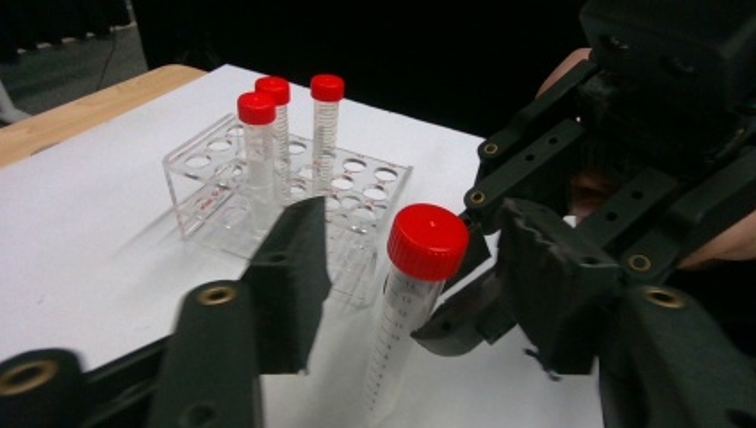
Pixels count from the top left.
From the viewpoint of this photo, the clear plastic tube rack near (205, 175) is 252 millimeters away.
